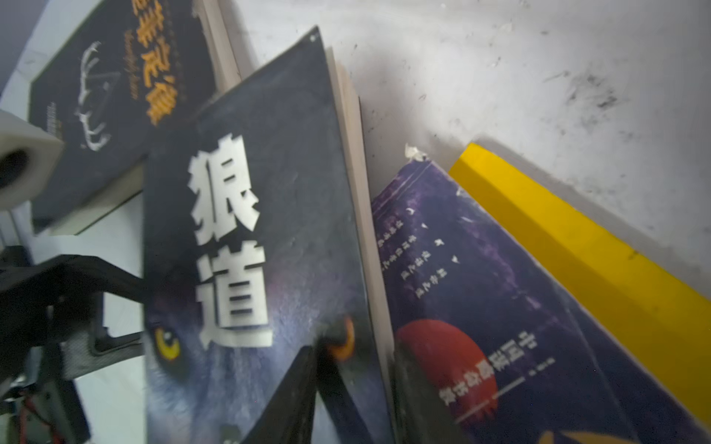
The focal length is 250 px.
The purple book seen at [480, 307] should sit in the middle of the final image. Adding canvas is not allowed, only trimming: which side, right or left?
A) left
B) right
A) left
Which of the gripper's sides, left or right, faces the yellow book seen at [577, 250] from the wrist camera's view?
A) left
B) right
B) right
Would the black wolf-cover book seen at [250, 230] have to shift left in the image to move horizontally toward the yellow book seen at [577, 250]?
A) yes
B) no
B) no
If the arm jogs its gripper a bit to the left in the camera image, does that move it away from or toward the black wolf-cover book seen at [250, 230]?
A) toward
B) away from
A) toward
